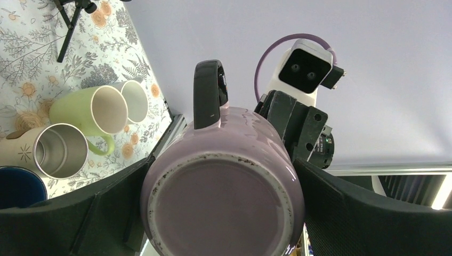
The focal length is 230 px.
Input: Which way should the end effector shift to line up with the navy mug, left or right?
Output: Left.
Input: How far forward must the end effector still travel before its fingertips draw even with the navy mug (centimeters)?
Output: 4.5 centimetres.
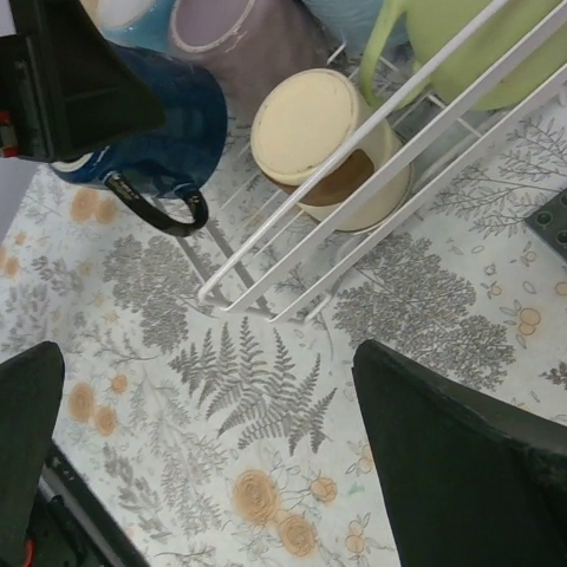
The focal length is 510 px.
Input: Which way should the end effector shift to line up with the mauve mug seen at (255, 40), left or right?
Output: Right.
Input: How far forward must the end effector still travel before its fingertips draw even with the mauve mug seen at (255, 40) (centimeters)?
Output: 24.2 centimetres.
